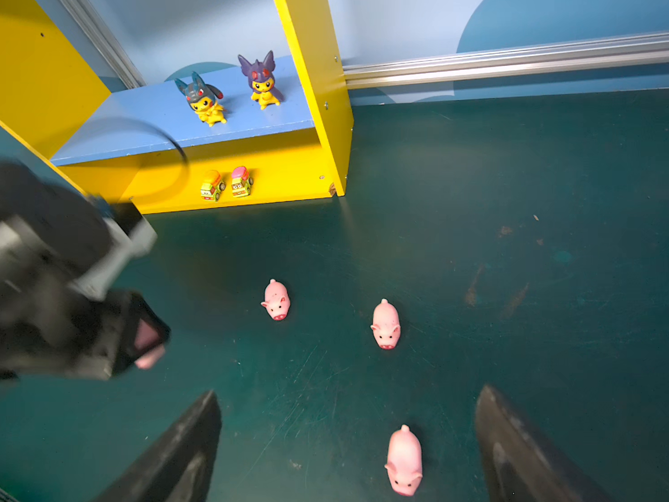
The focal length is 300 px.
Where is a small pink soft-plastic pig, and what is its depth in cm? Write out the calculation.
Location: (405, 450)
Edge pixels: (387, 461), (421, 459)
Span in pixels = sqrt((421 - 387)**2 + (461 - 459)**2) = 34 px
Physical span ~ 3.1 cm
Distance from the camera = focal length * physical span / span in pixels = 300 * 3.1 / 34 = 27.4 cm
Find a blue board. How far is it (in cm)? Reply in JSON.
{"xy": [113, 134], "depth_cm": 53.1}
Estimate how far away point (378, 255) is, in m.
0.438
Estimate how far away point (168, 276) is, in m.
0.508
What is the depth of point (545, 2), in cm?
46.9
